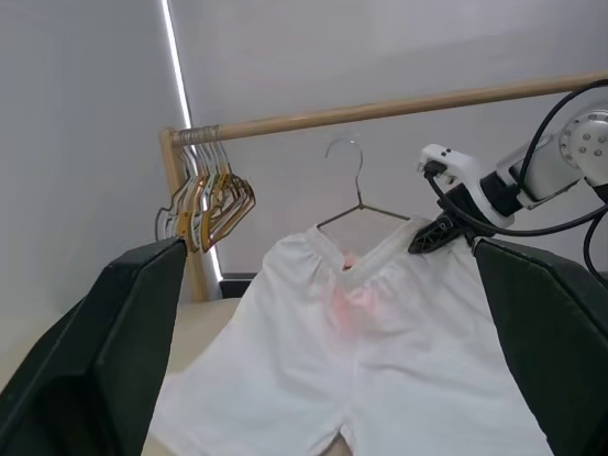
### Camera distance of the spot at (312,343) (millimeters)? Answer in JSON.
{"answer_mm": 575}

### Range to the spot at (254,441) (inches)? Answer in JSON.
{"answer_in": 17.3}

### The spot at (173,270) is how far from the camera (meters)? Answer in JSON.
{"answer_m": 0.094}

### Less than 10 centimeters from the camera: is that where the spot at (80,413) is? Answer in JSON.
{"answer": true}

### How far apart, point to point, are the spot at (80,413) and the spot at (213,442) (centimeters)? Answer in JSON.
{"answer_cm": 43.5}

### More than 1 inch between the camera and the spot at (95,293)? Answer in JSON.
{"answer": true}

